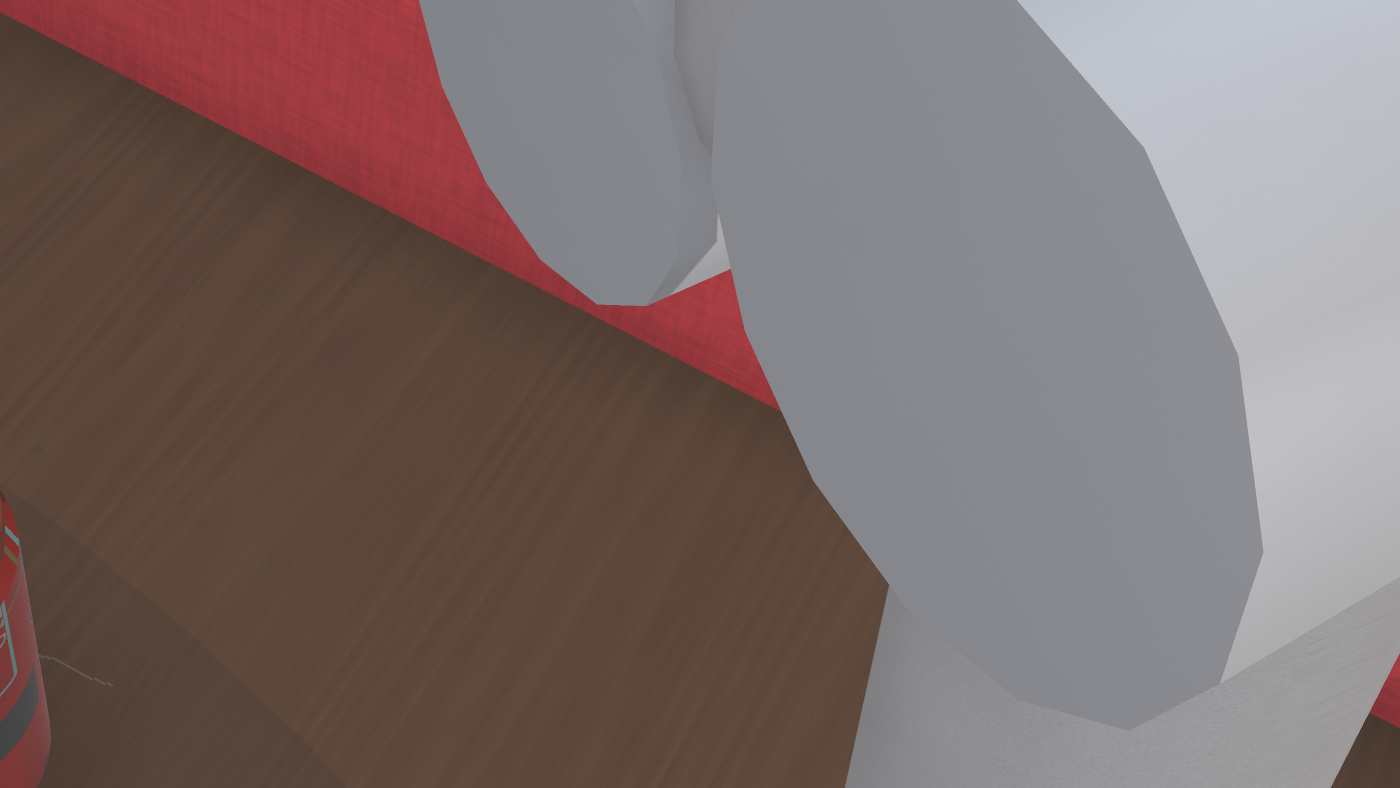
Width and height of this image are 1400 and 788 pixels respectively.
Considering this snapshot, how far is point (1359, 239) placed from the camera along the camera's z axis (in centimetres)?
23.5

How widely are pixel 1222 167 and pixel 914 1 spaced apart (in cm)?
4.0

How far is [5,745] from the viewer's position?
68.8cm

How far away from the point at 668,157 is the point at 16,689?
0.347 meters

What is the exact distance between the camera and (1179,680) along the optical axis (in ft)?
0.849

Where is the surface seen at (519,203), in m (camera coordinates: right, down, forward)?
(-0.037, -0.039, 0.480)

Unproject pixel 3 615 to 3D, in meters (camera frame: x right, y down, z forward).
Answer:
(-0.190, 0.060, 0.637)

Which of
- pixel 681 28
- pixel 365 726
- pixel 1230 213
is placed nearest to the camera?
pixel 1230 213

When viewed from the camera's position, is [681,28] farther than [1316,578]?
Yes

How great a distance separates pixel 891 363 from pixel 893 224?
0.021 meters

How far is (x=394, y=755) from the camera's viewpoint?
0.764 m

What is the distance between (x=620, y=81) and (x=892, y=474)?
0.474 feet

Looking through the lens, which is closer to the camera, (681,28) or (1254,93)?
(1254,93)

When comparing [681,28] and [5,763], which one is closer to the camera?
[681,28]

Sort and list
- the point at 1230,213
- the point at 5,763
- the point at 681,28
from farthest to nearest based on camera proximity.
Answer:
the point at 5,763 > the point at 681,28 > the point at 1230,213

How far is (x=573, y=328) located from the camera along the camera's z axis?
2.851 ft

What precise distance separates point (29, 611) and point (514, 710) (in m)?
0.175

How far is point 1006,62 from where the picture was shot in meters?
0.241

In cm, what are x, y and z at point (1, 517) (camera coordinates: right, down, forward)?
(-18.7, 3.3, 62.6)

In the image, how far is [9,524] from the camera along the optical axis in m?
0.643

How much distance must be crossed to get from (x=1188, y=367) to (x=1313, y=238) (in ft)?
0.058

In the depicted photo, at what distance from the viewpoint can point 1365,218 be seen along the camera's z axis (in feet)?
0.774

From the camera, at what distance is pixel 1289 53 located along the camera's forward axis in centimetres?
23.7
